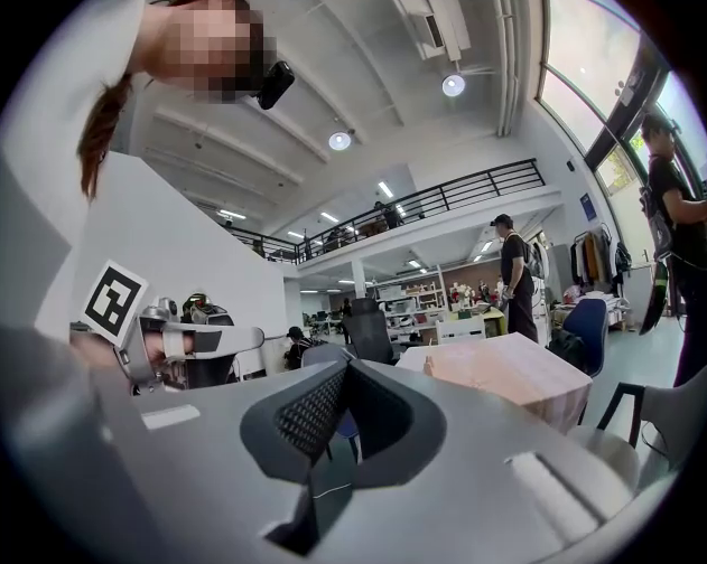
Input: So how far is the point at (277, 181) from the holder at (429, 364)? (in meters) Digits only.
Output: 7.375
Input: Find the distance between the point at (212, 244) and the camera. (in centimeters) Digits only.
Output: 228.4
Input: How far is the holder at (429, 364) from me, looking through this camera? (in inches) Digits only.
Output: 24.6
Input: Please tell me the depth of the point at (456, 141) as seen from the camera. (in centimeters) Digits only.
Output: 344.9
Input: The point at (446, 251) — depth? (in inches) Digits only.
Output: 211.3
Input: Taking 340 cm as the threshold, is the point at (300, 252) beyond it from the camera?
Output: yes
